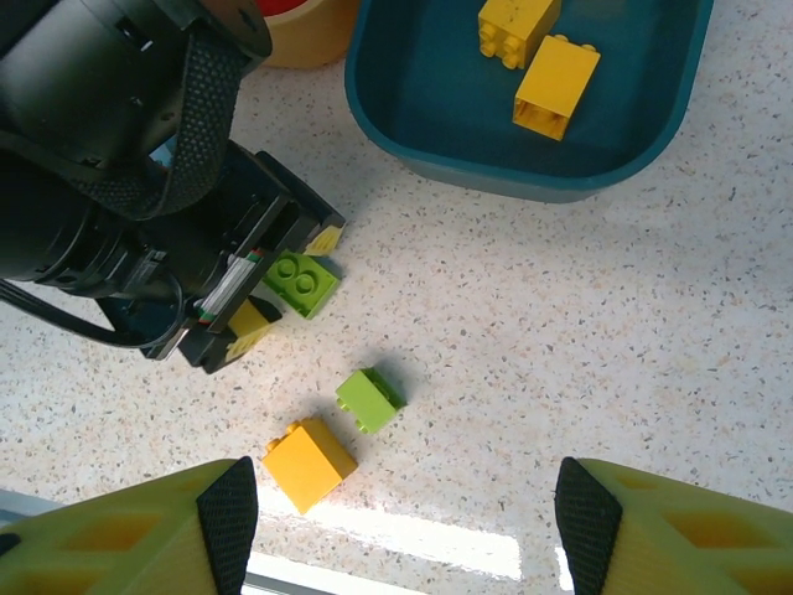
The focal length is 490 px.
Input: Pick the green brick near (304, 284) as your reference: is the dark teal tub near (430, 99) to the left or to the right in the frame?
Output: right
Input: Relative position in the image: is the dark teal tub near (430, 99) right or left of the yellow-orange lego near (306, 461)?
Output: right
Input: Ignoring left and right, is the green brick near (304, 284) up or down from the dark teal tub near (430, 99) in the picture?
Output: down
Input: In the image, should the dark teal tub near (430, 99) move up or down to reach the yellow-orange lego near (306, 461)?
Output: down
